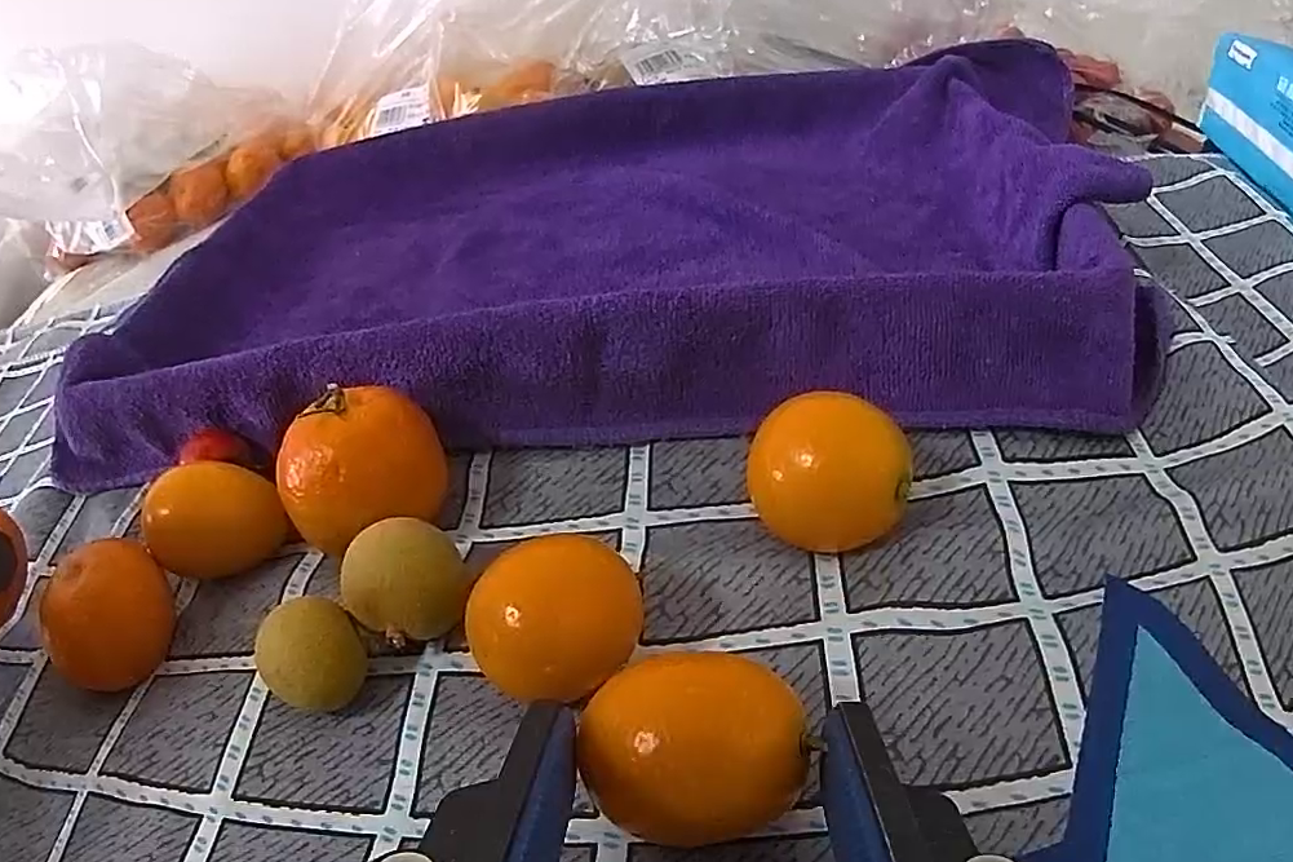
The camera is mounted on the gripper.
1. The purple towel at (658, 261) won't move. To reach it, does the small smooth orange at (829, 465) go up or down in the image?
Up.
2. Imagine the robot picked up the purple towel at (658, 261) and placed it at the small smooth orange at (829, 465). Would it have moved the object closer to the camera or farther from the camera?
Closer.
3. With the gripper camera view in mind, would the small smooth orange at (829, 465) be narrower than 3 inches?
Yes.
